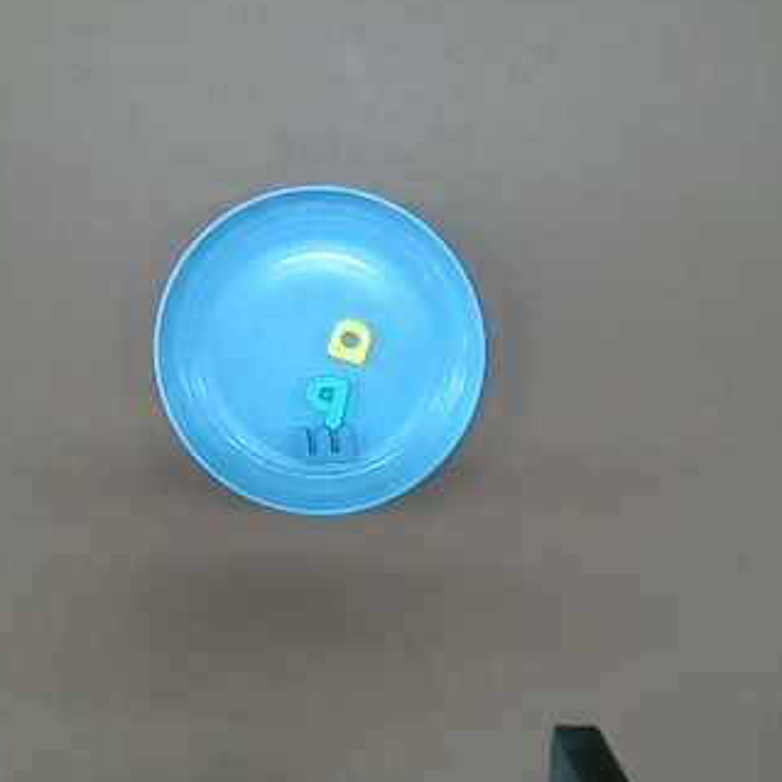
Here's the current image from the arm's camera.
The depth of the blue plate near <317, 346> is 58.2 centimeters.
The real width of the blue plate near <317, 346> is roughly 19.6 centimeters.
